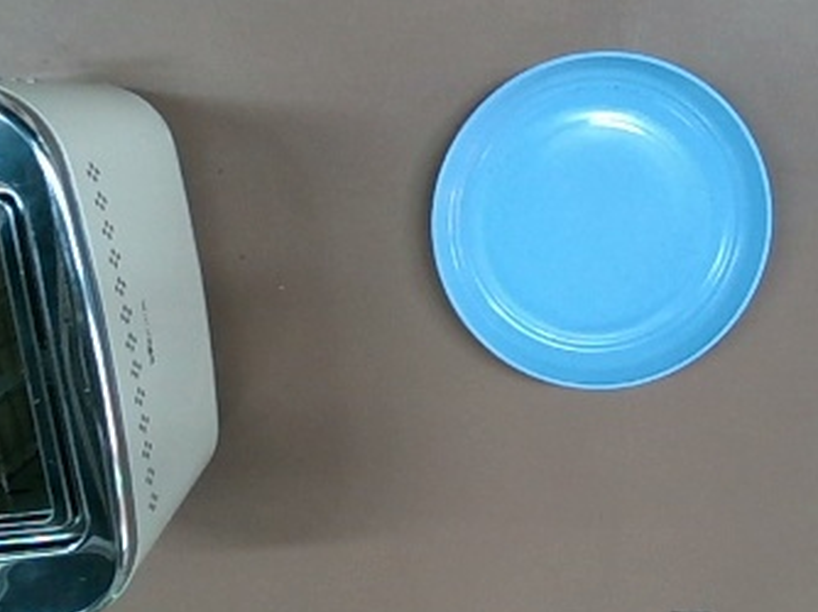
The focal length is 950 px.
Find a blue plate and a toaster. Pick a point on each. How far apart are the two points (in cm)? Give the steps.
Blue plate: at (601, 226), depth ≈ 56.7 cm
Toaster: at (18, 209), depth ≈ 39.0 cm
Difference across the image ≈ 26.8 cm
Depth difference = 56.7 - 39.0 = 17.7 cm
Total distance = sqrt(difference across the image^2 + depth difference^2) = sqrt(26.8^2 + 17.7^2) = 32.1 cm
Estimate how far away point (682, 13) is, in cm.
55.2
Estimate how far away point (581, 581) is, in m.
0.621
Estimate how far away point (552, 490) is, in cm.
60.8
